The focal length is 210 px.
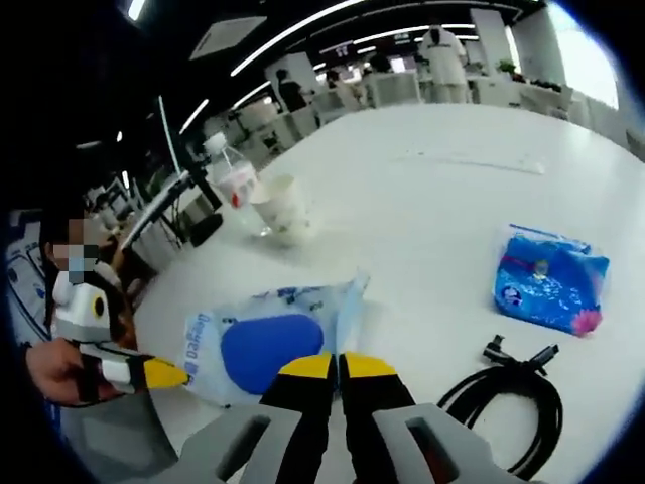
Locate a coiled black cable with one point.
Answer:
[509, 398]

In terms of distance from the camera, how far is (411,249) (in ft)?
0.689

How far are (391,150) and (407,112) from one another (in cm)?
41.0

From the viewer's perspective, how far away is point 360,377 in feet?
0.259

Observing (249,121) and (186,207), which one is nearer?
(186,207)

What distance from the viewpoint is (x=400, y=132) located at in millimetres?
472

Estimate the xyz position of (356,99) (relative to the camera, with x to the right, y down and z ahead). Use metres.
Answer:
(0.303, -1.936, 2.191)

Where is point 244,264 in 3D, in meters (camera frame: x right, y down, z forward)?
(-0.132, 0.019, 0.300)

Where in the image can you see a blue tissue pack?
(550, 287)

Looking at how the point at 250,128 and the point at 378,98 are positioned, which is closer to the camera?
the point at 378,98

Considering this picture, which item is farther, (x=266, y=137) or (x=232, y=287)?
(x=266, y=137)

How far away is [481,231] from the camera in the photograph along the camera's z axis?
189 millimetres

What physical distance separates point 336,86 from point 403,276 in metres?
2.717

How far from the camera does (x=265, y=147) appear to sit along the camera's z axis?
3841 millimetres

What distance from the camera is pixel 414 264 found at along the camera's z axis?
7.74 inches

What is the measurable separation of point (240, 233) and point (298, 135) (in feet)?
11.724

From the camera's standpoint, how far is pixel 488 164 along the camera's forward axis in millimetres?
262

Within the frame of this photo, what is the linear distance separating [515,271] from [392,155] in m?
0.325

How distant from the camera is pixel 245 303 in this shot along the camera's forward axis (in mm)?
215
